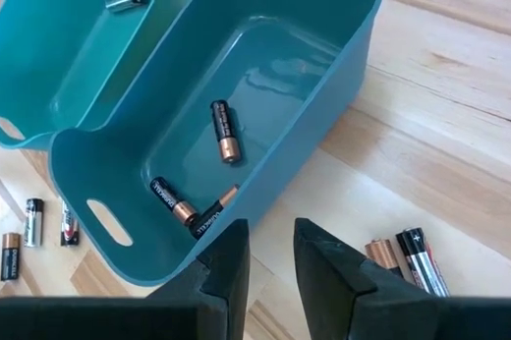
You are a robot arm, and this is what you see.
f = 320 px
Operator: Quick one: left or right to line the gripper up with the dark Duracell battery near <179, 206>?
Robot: left
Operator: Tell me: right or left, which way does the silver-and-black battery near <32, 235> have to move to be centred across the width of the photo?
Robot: right
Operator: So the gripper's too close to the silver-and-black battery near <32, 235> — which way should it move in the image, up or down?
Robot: up
